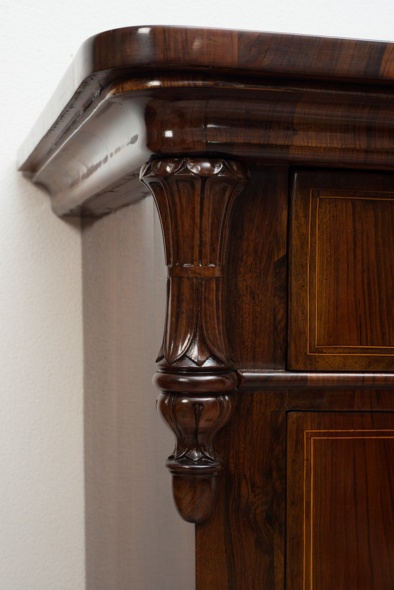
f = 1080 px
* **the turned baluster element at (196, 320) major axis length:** 27.0 centimeters
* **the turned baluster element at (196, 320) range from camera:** 80.3 centimeters
